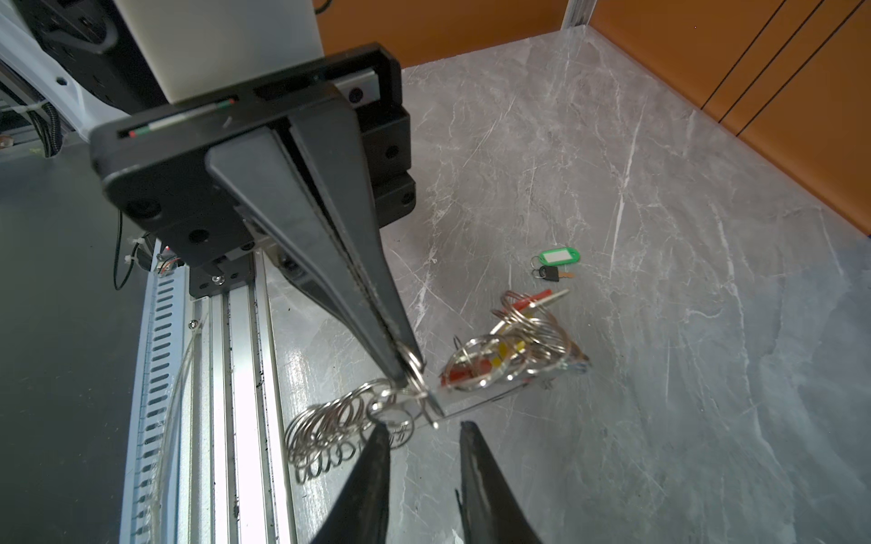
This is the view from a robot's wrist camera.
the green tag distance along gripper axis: 27.1 cm
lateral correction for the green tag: right by 17.2 cm
